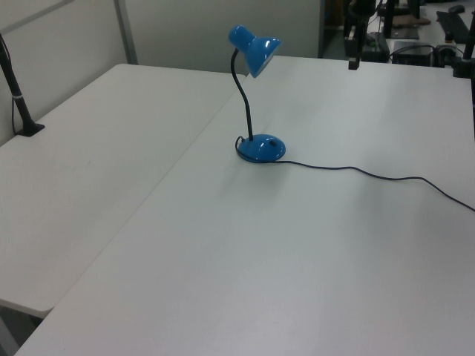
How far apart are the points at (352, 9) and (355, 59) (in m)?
0.121
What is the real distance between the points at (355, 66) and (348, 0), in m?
0.159
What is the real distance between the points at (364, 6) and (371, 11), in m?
0.024
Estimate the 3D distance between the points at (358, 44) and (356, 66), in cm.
5.7
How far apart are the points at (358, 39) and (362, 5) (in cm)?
8.2
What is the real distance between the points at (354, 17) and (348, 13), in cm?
1.6
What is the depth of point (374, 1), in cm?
98.7
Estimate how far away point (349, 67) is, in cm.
108.2
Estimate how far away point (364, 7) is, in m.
0.980
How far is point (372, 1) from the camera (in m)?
0.982
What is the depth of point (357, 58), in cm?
106.7
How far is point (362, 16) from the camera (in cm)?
99.1
